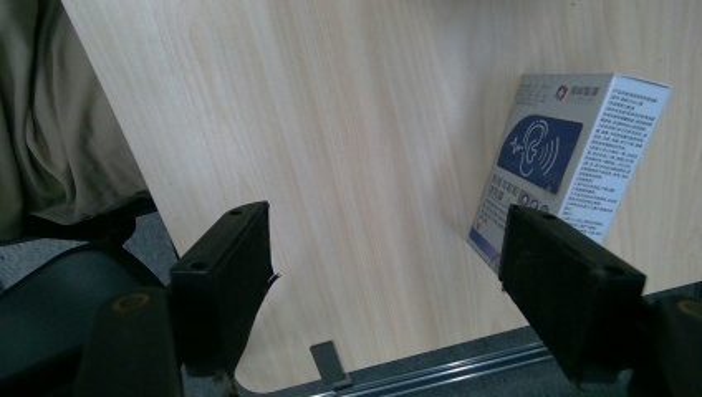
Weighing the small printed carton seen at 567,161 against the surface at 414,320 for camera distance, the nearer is the small printed carton seen at 567,161.
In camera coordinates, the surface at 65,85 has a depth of 30 centimeters.
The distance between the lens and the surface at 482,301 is 32 centimeters.
